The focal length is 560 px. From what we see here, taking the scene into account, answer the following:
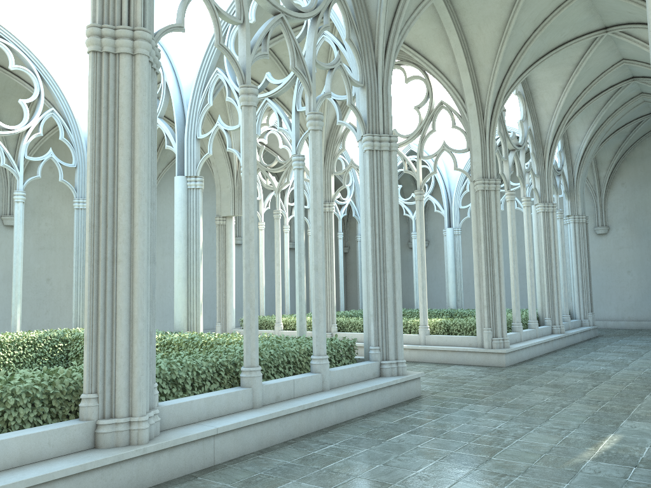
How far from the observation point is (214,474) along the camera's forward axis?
5.09m

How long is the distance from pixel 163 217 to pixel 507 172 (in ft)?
41.4

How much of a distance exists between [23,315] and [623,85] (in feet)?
62.3

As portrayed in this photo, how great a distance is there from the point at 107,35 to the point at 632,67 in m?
15.4

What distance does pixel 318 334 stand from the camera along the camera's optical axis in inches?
291

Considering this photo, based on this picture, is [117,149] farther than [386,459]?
No

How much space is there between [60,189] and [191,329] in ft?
30.6

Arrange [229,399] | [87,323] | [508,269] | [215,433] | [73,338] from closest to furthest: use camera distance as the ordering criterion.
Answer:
1. [87,323]
2. [215,433]
3. [229,399]
4. [73,338]
5. [508,269]

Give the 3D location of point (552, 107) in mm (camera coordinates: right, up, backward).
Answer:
(6322, 3793, -15681)

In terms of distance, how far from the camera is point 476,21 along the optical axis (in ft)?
38.5

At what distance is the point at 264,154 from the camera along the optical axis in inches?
918

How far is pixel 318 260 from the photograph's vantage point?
24.5ft

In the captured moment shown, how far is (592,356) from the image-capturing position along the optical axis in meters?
13.3

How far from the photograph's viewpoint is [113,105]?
5.08 m

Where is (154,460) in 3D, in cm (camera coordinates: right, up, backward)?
(-147, -187, -485)

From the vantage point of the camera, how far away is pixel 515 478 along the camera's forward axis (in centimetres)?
483

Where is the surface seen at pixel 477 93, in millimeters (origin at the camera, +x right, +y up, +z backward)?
(3361, 3347, -12497)

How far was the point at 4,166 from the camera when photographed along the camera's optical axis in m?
12.5

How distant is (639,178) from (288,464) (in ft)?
70.5

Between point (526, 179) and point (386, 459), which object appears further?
point (526, 179)

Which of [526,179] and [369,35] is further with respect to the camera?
[526,179]

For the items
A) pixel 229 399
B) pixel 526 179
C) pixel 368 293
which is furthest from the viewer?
pixel 526 179

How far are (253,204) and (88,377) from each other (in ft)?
8.57
